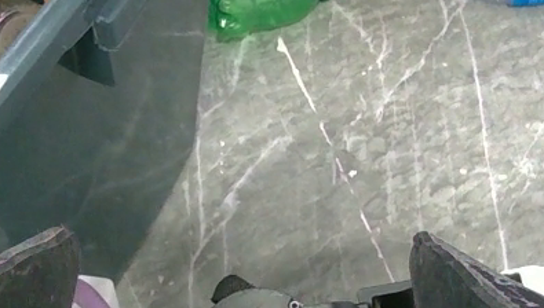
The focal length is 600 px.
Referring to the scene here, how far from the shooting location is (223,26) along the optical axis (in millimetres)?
600

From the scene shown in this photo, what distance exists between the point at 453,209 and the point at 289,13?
264 millimetres

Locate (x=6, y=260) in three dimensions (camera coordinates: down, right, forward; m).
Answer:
(0.021, -0.052, 0.114)

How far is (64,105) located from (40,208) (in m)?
0.053

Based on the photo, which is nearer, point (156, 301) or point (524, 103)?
point (156, 301)

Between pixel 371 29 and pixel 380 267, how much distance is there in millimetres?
275

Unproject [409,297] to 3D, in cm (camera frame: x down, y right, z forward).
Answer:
(7.0, 6.7, 28.8)

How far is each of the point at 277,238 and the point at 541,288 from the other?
0.299m

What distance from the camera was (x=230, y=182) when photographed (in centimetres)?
55.7

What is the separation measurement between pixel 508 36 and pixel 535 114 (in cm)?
10.5

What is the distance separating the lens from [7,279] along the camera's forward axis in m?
0.107

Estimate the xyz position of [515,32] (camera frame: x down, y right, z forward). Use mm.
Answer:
(-140, 280, 687)

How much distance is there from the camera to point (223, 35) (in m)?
0.611

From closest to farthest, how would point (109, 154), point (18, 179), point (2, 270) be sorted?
point (2, 270) → point (18, 179) → point (109, 154)

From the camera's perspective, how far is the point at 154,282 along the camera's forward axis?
0.503 m

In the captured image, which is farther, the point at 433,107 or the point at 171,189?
the point at 433,107

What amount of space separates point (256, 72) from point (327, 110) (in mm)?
84

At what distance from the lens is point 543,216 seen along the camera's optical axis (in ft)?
1.880

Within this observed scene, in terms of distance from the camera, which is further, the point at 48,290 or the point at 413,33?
the point at 413,33

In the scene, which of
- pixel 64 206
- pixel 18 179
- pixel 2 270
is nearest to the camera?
pixel 2 270

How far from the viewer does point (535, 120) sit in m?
0.628

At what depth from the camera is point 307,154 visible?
580 mm

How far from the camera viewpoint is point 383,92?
24.61 inches
